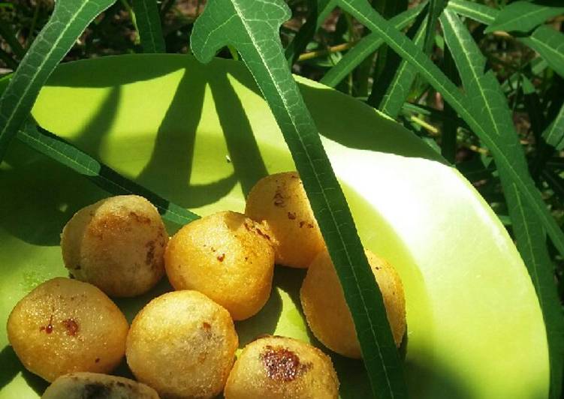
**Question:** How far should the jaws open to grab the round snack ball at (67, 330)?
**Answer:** Best guess: 4.4 cm.

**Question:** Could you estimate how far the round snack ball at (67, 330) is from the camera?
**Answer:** Around 40.7 cm.

